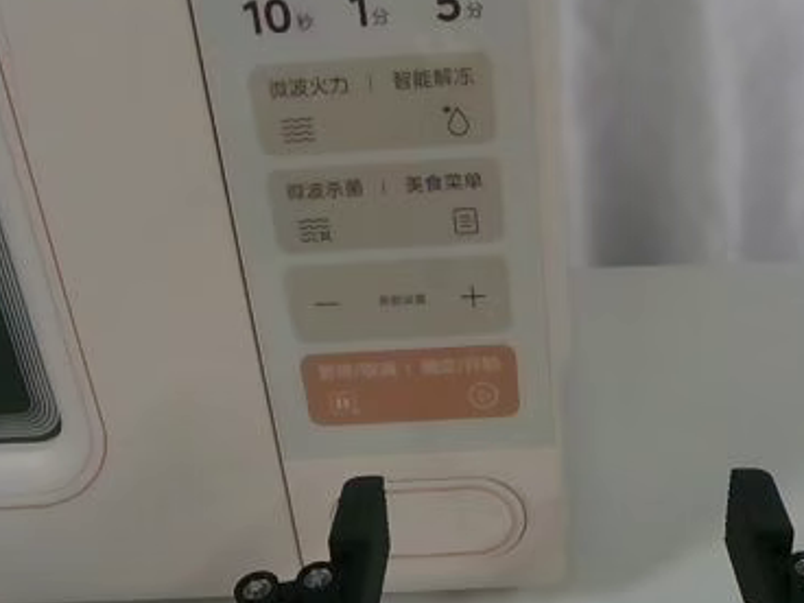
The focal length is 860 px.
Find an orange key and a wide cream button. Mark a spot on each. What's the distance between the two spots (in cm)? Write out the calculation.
Orange key: pixel (407, 385), depth ~ 23.6 cm
Wide cream button: pixel (453, 518), depth ~ 25.3 cm
Gap in the image plane ~ 4.4 cm
Depth gap = 25.3 - 23.6 = 1.7 cm
Distance = sqrt(gap in the image plane**2 + depth gap**2) = sqrt(4.4**2 + 1.7**2) = 4.7 cm
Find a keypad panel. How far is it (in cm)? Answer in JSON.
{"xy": [376, 232], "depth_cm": 21.9}
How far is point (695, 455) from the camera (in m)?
0.340
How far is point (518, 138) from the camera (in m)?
0.210
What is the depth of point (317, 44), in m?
0.202
